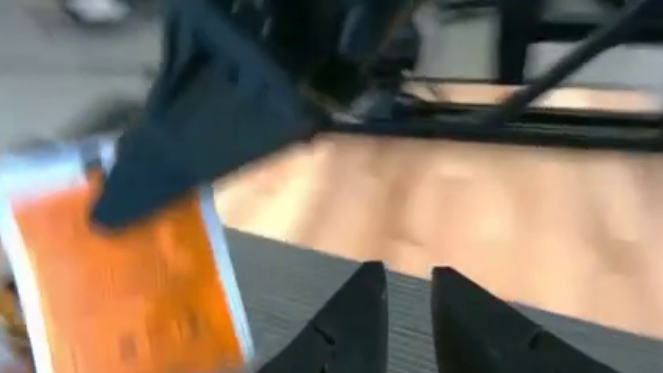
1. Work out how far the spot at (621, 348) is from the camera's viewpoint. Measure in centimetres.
36 cm
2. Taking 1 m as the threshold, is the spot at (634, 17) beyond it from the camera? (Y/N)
N
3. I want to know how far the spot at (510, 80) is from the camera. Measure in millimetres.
934 mm
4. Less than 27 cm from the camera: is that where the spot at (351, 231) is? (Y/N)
N
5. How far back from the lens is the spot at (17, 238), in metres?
0.17 m
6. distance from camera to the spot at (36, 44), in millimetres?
3977 mm
